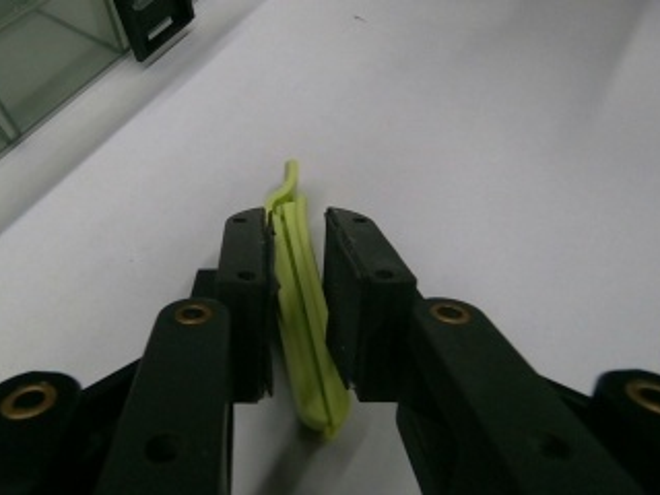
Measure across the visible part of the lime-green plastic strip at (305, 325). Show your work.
True size ~ 5.8 cm
Endpoints: (275, 190), (330, 438)
Apparent size = sqrt((330 - 275)**2 + (438 - 190)**2) = 254 px
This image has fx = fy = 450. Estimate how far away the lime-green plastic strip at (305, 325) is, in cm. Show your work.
Distance from the camera = focal length * true size / apparent size = 450 * 5.8 / 254 = 10.3 cm
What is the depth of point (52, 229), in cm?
12.1
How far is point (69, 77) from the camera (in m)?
0.138
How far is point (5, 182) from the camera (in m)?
0.129
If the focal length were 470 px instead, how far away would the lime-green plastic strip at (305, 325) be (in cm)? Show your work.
Distance from the camera = focal length * true size / apparent size = 470 * 5.8 / 254 = 10.7 cm
